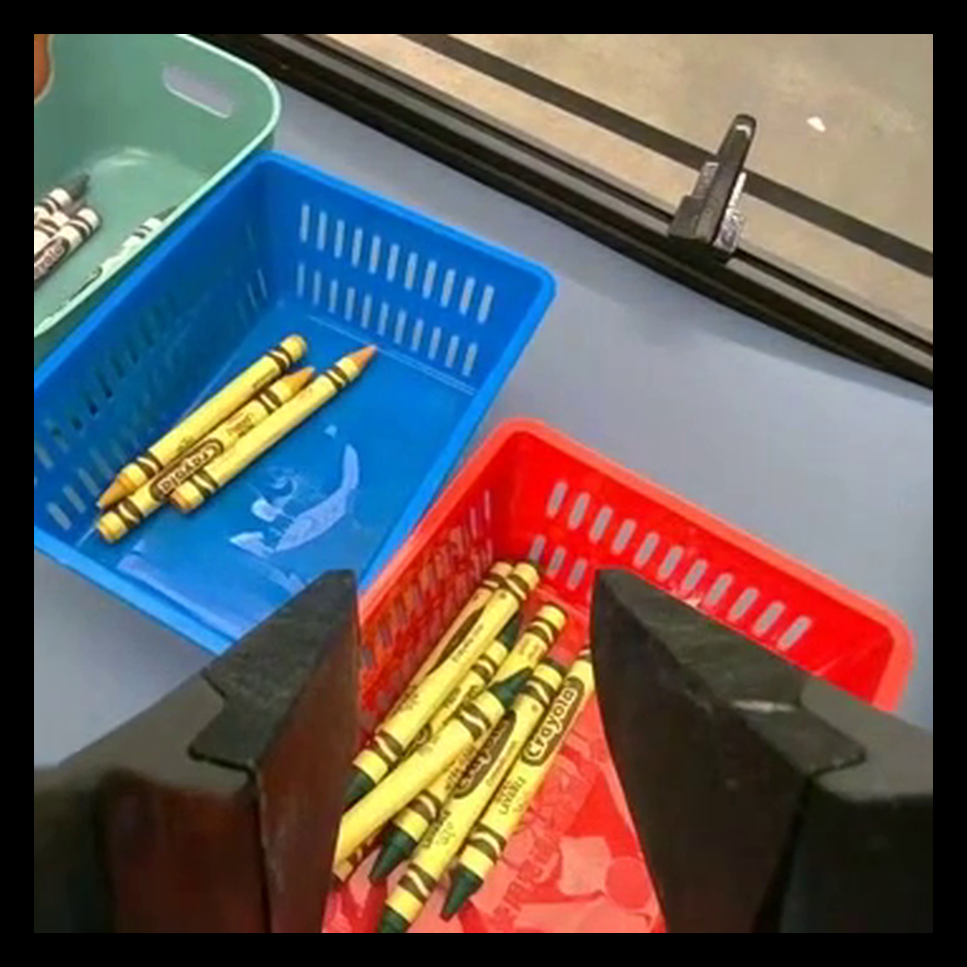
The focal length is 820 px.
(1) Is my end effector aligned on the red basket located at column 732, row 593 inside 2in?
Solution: Nope
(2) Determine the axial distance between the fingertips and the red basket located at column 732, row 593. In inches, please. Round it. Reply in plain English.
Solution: The red basket located at column 732, row 593: 4in.
